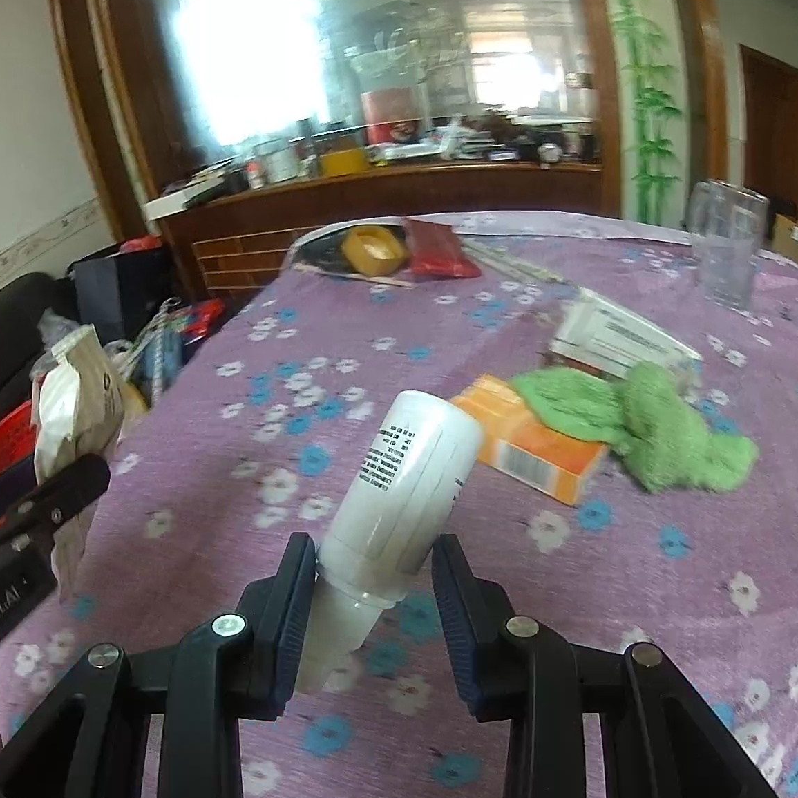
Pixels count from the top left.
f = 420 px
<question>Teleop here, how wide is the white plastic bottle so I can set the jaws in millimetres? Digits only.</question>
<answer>28</answer>
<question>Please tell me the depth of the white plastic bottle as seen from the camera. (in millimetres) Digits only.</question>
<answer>110</answer>
